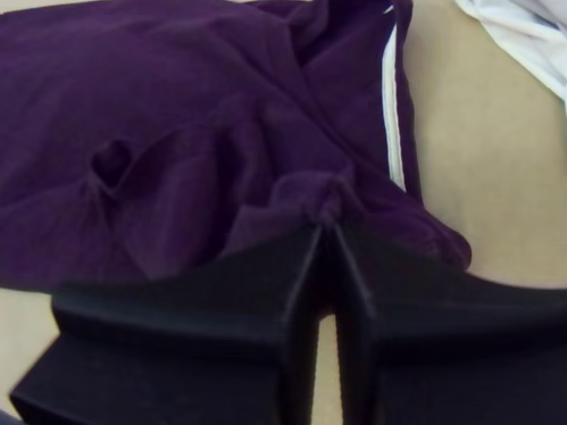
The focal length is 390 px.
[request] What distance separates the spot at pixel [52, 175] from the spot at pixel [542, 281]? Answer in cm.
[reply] 33.4 cm
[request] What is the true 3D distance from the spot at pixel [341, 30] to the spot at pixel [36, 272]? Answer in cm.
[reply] 27.3 cm
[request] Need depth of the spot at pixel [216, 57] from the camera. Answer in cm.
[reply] 23.7 cm
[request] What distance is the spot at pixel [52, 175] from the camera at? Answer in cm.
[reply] 25.2 cm
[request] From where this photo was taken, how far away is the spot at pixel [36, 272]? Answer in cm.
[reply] 24.3 cm
